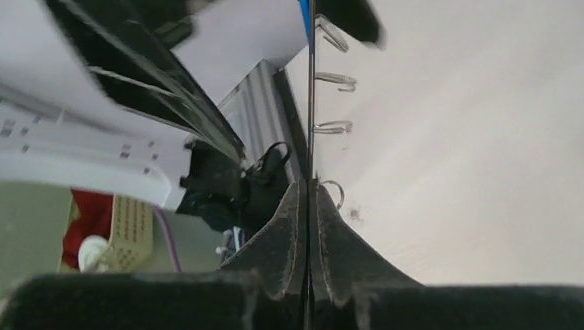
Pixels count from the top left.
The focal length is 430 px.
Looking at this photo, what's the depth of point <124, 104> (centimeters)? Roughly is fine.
The camera is 21 centimeters from point <124, 104>.
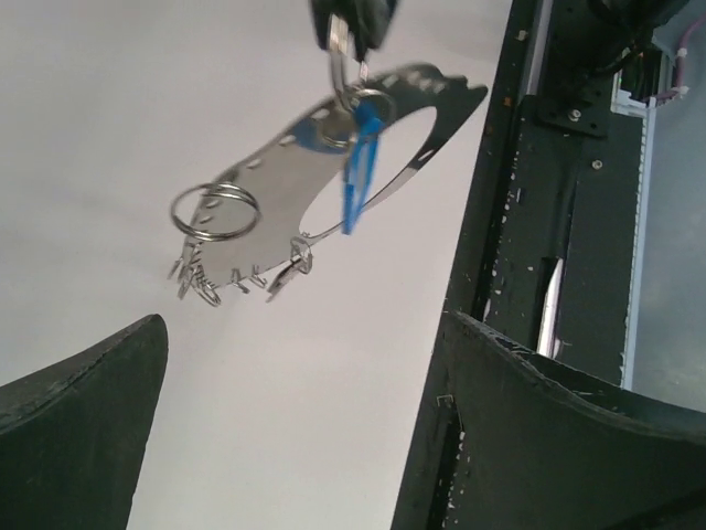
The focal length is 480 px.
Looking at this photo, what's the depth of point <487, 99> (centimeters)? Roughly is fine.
The camera is 49 centimeters from point <487, 99>.
